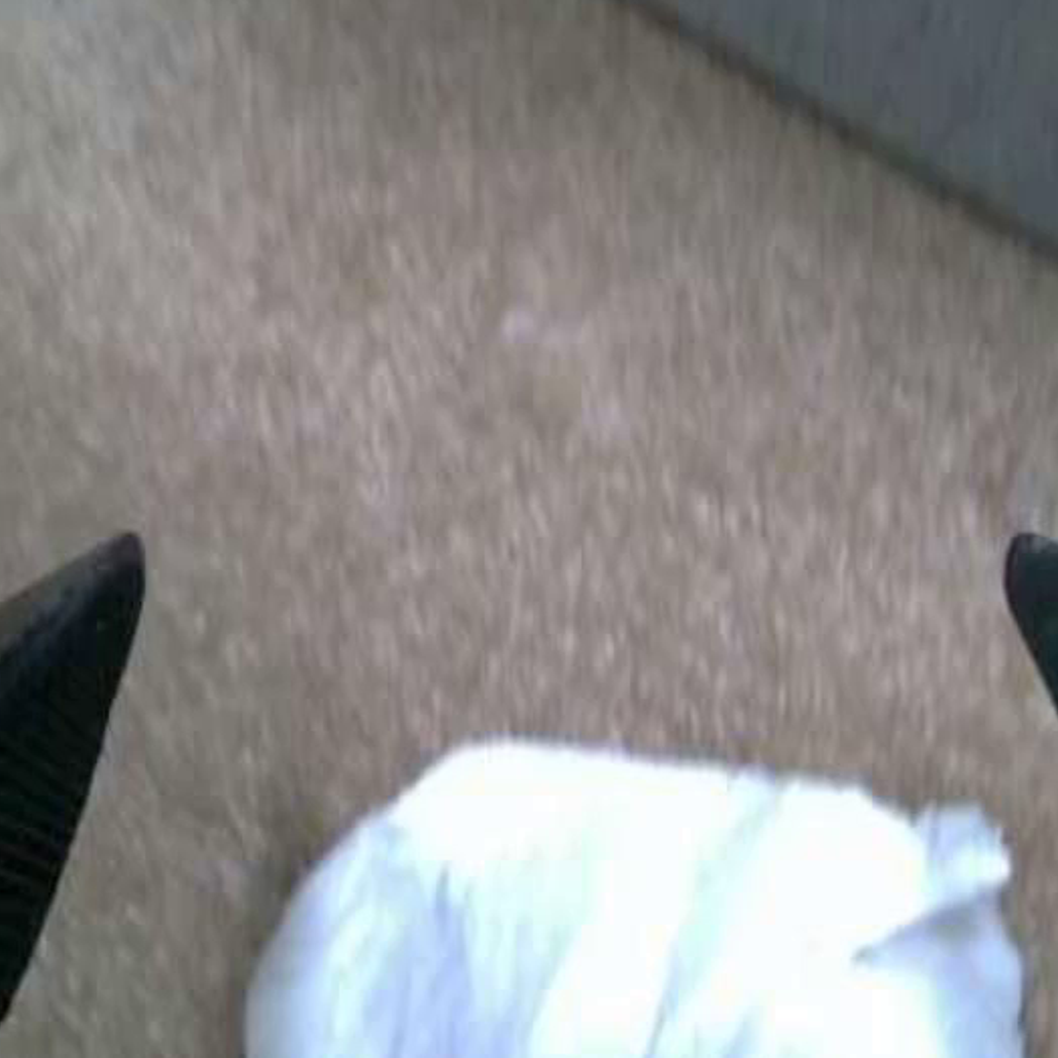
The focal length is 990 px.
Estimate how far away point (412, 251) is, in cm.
23.5
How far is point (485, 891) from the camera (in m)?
0.190
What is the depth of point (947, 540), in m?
0.216
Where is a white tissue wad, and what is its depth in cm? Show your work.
Pixel: (576, 974)
Edge pixels: (257, 970), (1020, 970)
Span in the image = 1020 − 257 = 763 px
True span ≈ 14.7 cm
Distance from the camera = focal length × true span ÷ span in the image = 990 × 14.7 ÷ 763 = 19.1 cm
